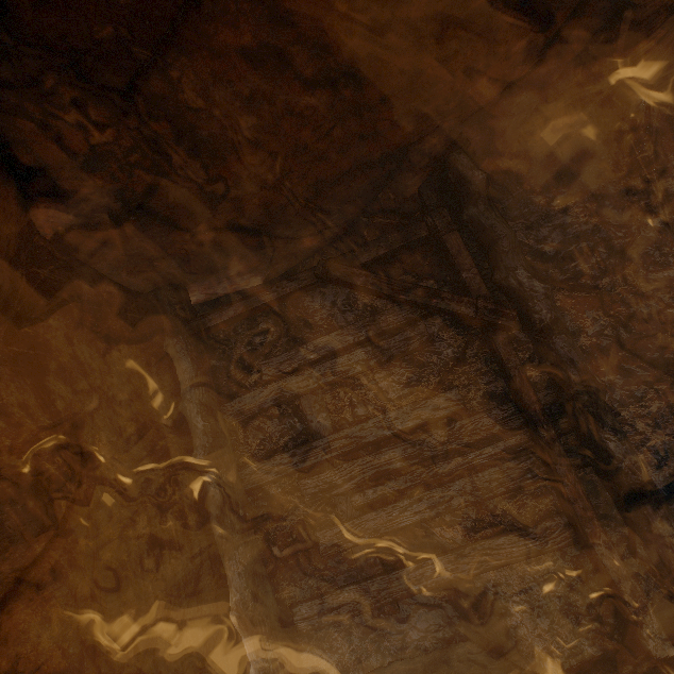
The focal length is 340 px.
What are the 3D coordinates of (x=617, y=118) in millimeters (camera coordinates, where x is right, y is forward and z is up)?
(2622, 3172, 2046)

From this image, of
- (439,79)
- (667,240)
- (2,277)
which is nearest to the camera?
(2,277)

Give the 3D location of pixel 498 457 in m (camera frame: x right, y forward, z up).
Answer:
(1.49, 3.16, -1.12)

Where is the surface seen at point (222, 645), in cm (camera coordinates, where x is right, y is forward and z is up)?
(-103, 308, -279)

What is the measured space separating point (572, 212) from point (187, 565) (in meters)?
5.18

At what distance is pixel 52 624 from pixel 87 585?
0.30 m

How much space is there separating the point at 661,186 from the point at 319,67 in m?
3.81

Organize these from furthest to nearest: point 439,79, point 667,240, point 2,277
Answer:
point 667,240 > point 439,79 > point 2,277

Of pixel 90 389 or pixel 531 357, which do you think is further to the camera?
pixel 531 357

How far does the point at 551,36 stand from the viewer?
100 inches

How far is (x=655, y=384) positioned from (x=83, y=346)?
18.2 ft

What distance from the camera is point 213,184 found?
2659 mm

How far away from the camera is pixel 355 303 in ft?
14.1

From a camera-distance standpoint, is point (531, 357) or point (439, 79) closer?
point (439, 79)

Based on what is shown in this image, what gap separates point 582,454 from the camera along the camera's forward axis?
2.97 meters

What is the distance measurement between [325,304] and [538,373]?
2.56 metres

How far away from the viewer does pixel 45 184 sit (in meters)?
2.24

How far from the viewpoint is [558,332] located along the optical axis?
9.83 feet

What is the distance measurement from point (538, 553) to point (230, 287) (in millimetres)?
4259

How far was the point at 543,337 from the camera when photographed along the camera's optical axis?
3023 mm

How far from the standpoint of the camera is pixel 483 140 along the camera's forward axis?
350cm

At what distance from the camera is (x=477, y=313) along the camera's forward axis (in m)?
3.03
